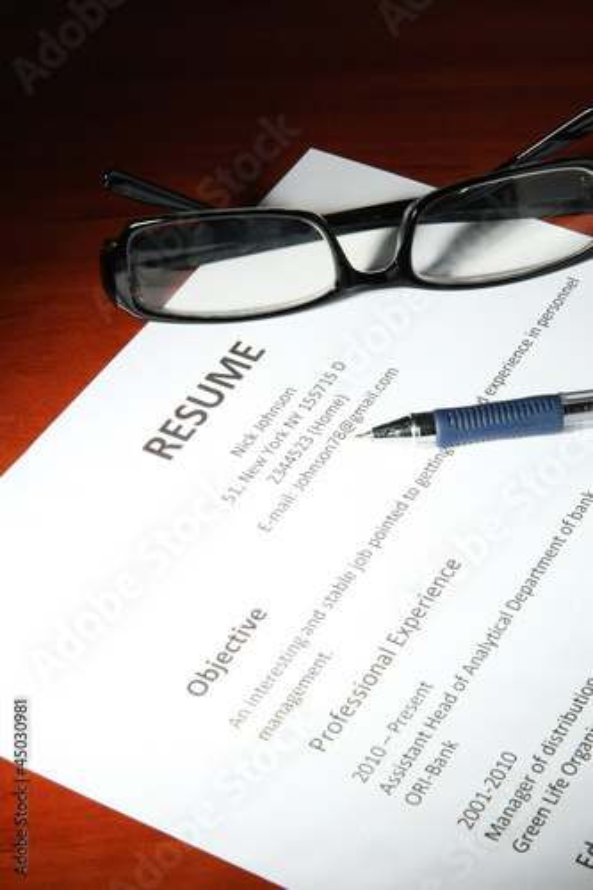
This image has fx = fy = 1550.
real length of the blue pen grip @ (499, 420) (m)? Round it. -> Probably 0.03 meters.
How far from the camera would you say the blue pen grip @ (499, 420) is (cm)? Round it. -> Somewhere near 38 centimeters.
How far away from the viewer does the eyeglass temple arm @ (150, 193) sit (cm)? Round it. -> I'd estimate 41 centimeters.
